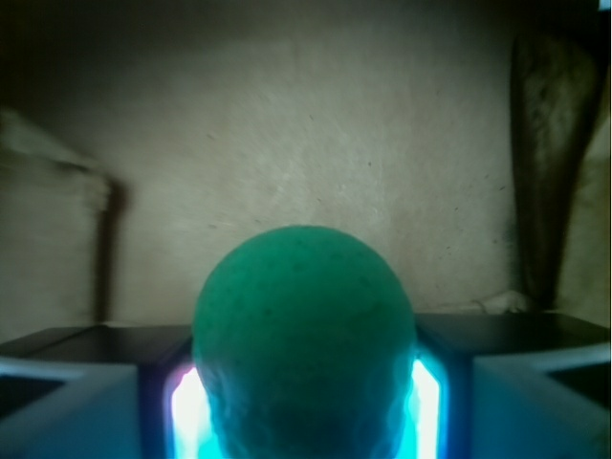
The real-world distance between the spot at (x=399, y=158) and the spot at (x=573, y=197) is approximately 1.7 in.
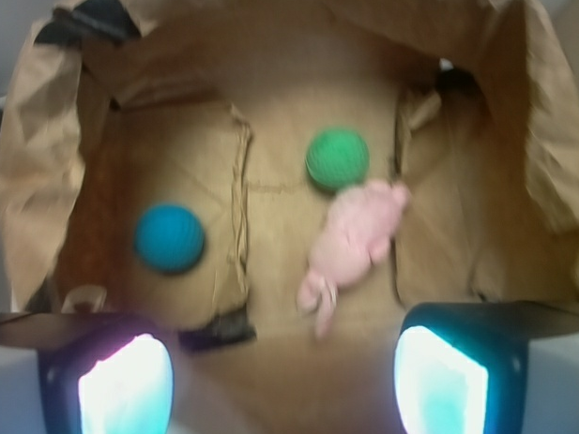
The real-world distance between the spot at (x=37, y=169) and the spot at (x=266, y=183) is approximately 5.3 in.
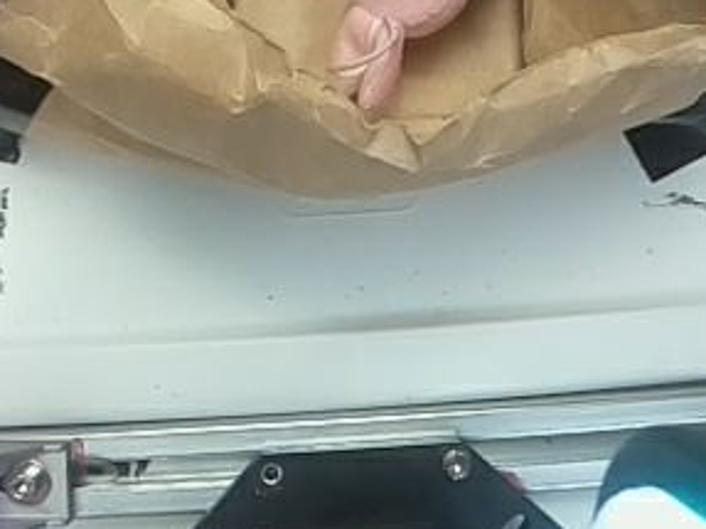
The real-world distance between the spot at (x=84, y=178) and the spot at (x=47, y=330) is approximately 2.1 in.
